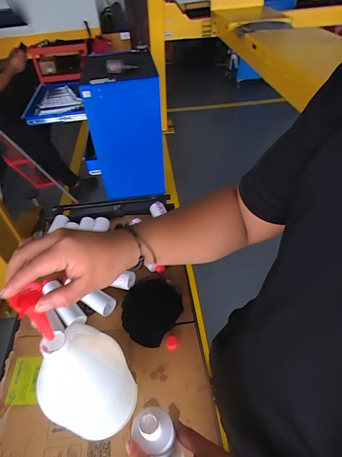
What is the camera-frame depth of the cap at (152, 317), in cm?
67.5
